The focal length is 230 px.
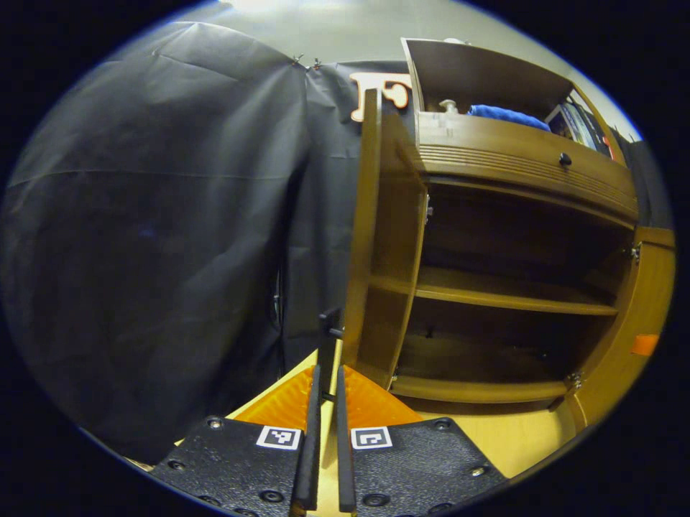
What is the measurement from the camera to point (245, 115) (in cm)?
45.5

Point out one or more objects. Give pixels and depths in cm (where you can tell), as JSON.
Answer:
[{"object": "small dark handle", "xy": [329, 319]}, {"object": "shoe cabinet", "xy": [506, 287], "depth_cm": 42.5}]

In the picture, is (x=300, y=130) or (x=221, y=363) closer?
(x=221, y=363)

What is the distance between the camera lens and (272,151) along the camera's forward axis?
0.550 m

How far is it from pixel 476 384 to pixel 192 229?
738 mm

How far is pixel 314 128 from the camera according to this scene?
27.07 inches

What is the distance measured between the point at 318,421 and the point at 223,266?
0.509 meters

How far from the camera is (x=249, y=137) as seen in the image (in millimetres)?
481

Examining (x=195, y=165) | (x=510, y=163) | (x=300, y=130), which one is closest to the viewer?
(x=510, y=163)

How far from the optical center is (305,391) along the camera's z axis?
9.4 cm

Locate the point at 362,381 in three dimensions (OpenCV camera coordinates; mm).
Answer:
(10, 76, 108)

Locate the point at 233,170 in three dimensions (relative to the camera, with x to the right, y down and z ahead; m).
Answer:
(-0.261, -0.240, 0.464)

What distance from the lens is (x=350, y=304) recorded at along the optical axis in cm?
13.9

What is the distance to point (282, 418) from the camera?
6.9cm

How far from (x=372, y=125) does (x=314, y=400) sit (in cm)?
17.6

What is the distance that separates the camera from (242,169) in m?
0.484

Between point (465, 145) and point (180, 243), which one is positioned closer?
point (465, 145)

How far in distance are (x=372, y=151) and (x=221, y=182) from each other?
451 mm
